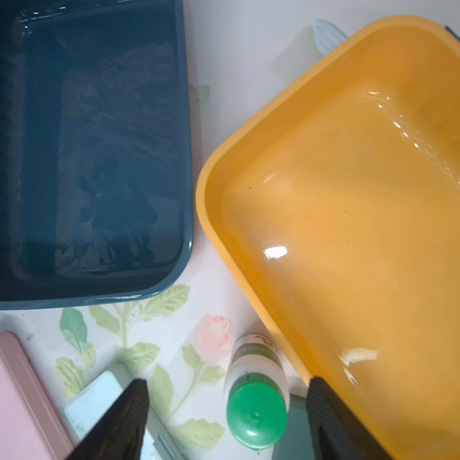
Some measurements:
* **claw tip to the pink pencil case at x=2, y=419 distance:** 0.309 m.
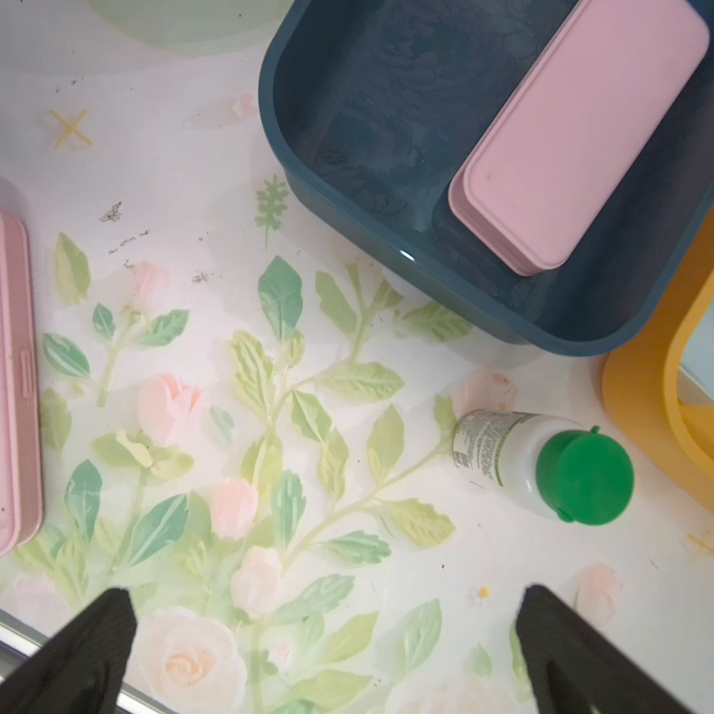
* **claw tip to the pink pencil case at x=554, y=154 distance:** 0.289 m.
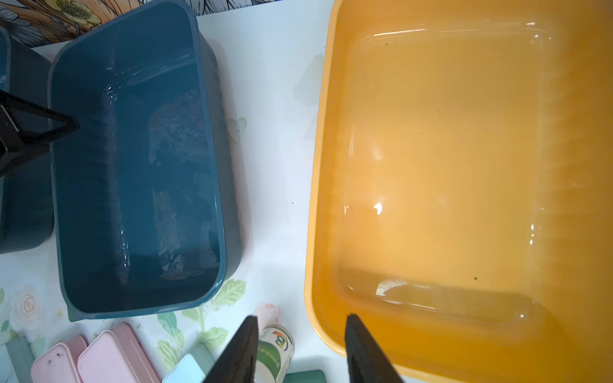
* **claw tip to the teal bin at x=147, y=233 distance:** 0.346 m.
